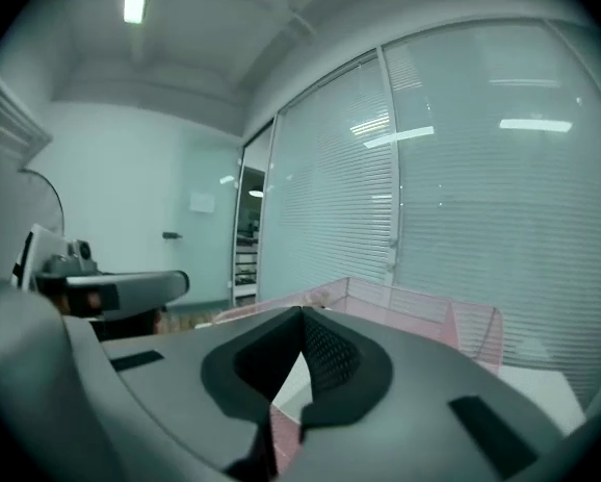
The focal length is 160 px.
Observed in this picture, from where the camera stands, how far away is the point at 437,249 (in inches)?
17.25

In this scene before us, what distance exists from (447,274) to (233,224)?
82.57 inches

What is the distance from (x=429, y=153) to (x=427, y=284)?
48.1 cm

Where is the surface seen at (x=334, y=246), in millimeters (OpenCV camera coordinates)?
(170, 27, 781)

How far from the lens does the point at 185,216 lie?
1563mm

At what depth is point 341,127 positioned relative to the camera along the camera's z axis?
0.742 metres

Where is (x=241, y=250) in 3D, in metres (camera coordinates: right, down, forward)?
(-0.954, 0.157, 2.479)

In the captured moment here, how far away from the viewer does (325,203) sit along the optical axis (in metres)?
0.830

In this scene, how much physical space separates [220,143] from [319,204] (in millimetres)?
1781

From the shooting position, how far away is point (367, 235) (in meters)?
0.647

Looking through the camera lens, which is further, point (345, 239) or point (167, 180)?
point (167, 180)

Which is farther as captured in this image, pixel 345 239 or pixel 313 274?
pixel 313 274

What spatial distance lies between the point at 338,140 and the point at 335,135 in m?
0.042

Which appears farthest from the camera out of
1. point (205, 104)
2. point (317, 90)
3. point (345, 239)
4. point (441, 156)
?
point (205, 104)

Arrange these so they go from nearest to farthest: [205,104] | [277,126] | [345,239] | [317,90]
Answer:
[345,239] < [317,90] < [277,126] < [205,104]

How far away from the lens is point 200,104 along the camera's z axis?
144.1 centimetres

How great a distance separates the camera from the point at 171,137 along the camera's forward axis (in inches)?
51.93

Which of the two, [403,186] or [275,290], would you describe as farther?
[275,290]

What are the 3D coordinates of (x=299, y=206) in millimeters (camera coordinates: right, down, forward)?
(-4, -219, 984)

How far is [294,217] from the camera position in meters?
1.020

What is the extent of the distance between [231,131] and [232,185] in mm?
779

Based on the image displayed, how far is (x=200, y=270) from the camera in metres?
1.727

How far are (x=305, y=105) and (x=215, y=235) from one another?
1690 mm
